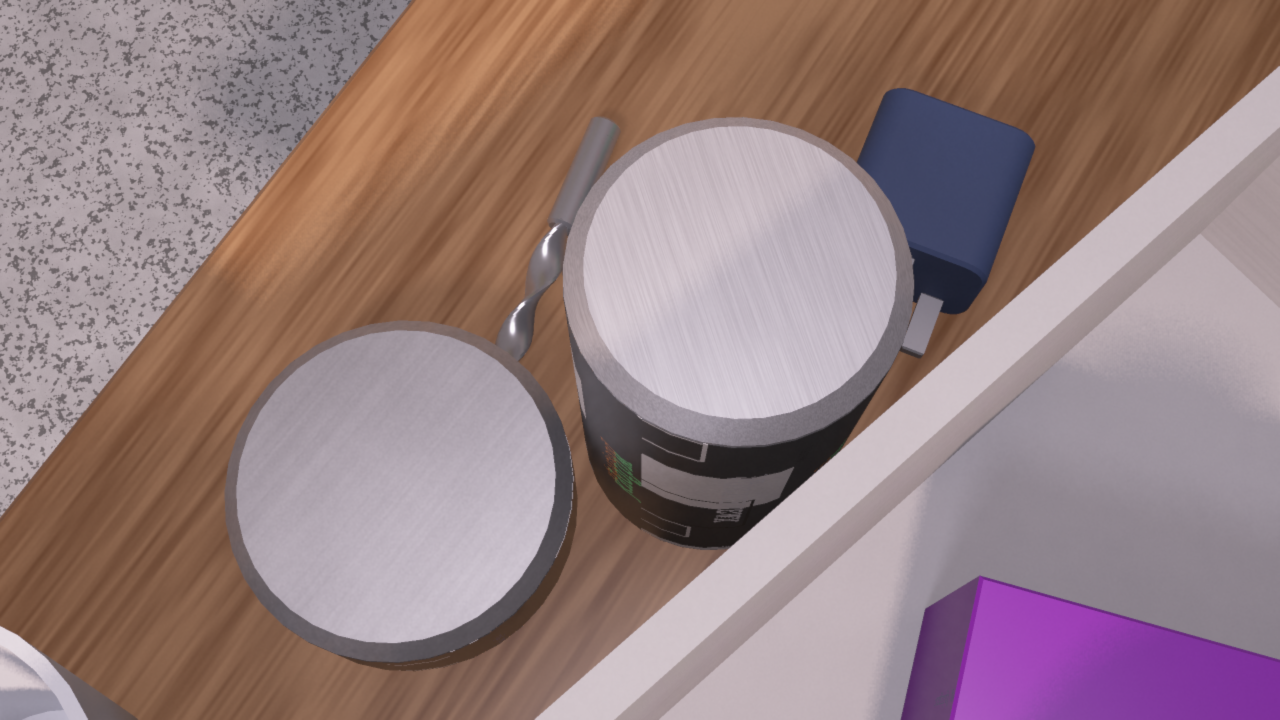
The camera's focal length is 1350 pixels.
The z-distance from the camera to the point at x=1034, y=587 is 351 millimeters.
Of the can at x=729, y=321 and the plug at x=945, y=196, the camera is closer to the can.
The camera depth at the point at x=973, y=676 is 286 millimeters.
